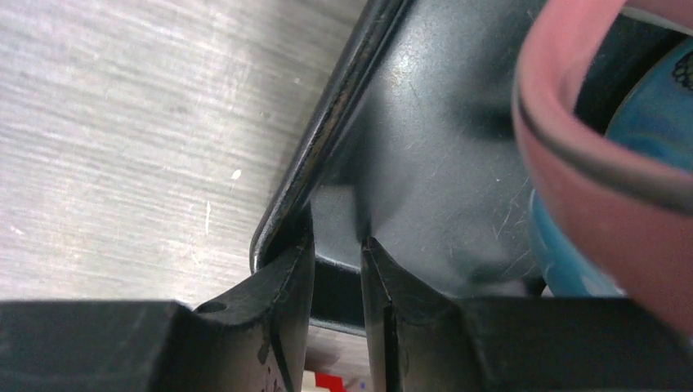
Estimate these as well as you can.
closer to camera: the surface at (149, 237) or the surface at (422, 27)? That's the surface at (422, 27).
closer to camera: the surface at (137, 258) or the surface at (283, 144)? That's the surface at (283, 144).
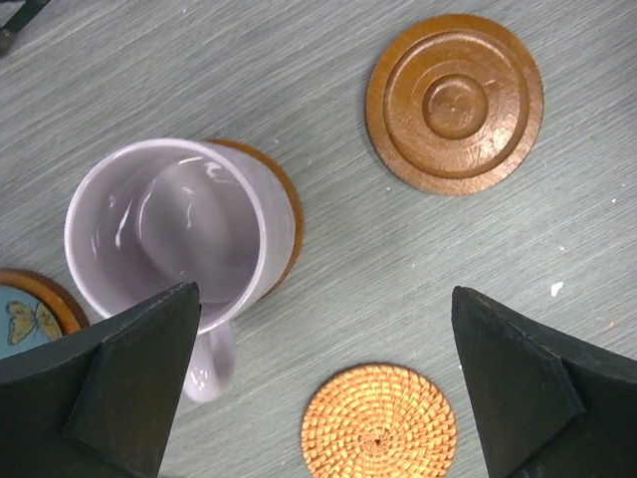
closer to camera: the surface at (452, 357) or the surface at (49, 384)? That's the surface at (49, 384).
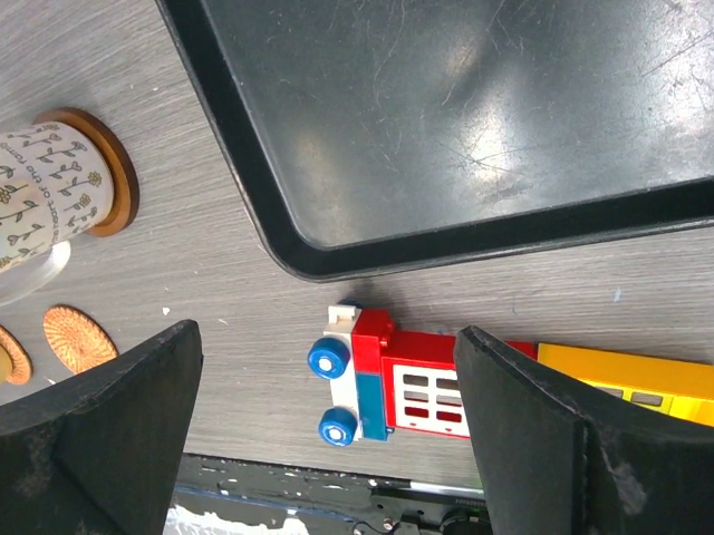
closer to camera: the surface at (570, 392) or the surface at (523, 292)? That's the surface at (570, 392).
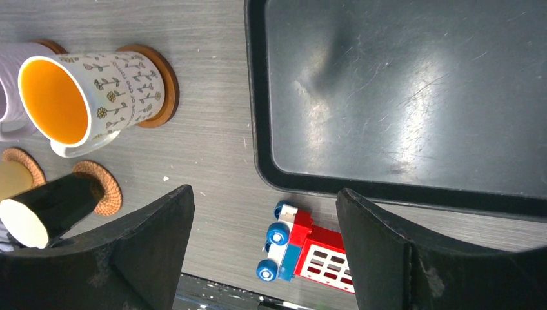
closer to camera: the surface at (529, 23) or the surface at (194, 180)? That's the surface at (529, 23).
